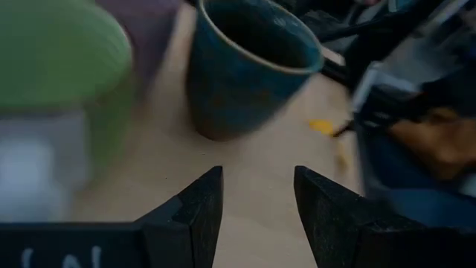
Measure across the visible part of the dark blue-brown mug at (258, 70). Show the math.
Real size ~ 9.9 cm
Edges: (188, 70), (319, 70)
Size in the image = 319 - 188 = 131 px
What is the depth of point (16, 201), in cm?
8.7
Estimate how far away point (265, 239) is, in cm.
20.4
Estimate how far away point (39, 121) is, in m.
0.09
